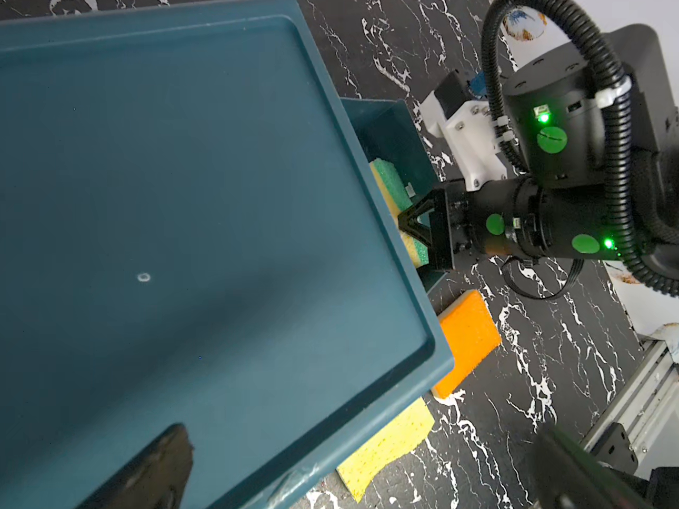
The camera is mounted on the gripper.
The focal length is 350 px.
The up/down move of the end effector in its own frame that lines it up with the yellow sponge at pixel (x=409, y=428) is 24 cm down.
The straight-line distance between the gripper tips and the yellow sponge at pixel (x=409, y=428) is 31 cm.
